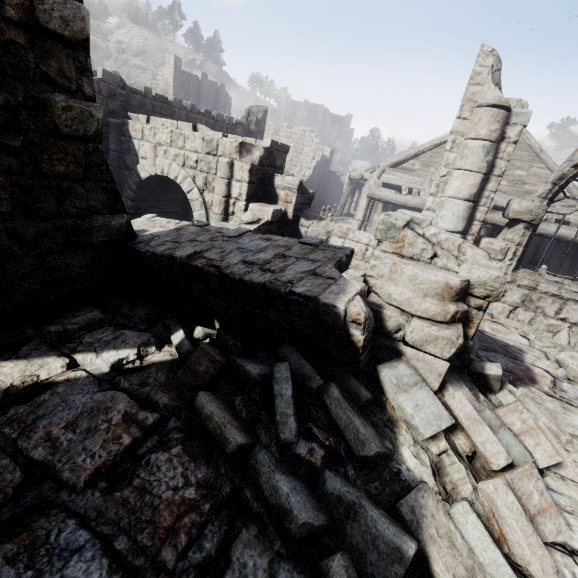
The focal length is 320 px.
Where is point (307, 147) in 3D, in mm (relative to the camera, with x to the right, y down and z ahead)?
(1814, -14177, 32263)

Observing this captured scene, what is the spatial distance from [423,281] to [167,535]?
9.77ft

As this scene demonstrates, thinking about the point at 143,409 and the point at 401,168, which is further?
the point at 401,168

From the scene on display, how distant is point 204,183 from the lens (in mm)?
9437

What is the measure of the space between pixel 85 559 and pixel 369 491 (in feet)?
6.36

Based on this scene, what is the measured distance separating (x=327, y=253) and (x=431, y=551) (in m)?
2.85

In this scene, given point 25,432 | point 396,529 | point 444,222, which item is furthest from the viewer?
point 444,222

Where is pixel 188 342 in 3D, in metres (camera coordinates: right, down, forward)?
(-1.20, 0.64, 3.78)

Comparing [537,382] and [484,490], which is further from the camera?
[537,382]

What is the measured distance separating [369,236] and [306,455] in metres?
7.64

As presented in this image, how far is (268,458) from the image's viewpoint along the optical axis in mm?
2500

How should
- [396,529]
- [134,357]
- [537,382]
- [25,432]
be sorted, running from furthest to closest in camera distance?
1. [537,382]
2. [134,357]
3. [25,432]
4. [396,529]

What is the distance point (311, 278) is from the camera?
3.34 metres

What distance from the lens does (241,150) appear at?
8718mm

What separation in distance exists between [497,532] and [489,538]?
310 mm

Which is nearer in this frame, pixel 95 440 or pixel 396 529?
pixel 396 529

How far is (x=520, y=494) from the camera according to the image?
2784 millimetres

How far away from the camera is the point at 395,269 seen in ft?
11.4

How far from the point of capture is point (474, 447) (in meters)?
2.97

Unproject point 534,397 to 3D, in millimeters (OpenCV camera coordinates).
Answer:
(3575, 1581, 4744)

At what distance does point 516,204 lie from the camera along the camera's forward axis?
7.26 meters

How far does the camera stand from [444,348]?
3.16m

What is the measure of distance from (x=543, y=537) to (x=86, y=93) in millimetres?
6429
